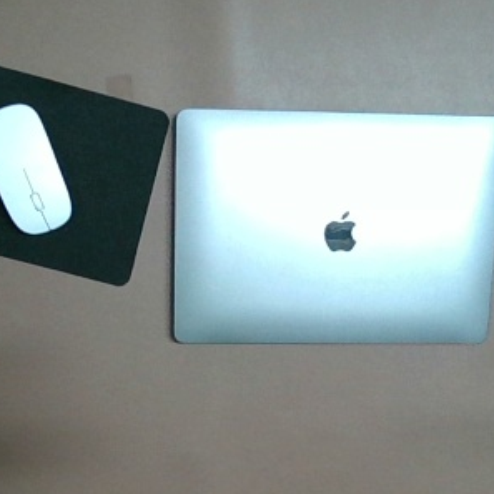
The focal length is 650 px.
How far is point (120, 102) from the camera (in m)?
0.572
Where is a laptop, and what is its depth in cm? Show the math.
Pixel: (331, 228)
Endpoints: (337, 342), (341, 114)
Size in pixels = √((341 − 337)² + (342 − 114)²) = 228 px
Physical size ≈ 20.9 cm
Depth = focal length × physical size ÷ size in pixels = 650 × 20.9 ÷ 228 = 59.6 cm
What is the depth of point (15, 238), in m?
0.589
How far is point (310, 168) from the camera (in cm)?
58.5
